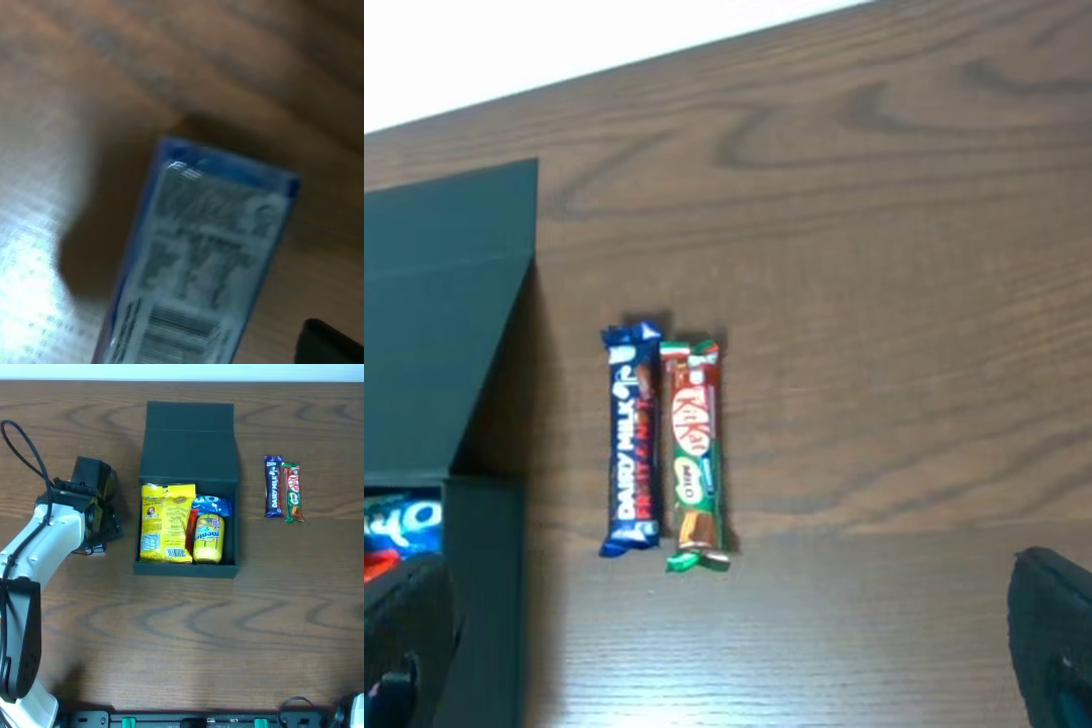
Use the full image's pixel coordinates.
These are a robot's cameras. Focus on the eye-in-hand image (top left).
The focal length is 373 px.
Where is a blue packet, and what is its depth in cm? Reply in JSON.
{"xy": [202, 281], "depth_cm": 10.0}
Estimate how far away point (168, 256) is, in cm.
10.0
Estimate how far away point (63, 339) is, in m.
0.130
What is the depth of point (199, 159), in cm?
9.6
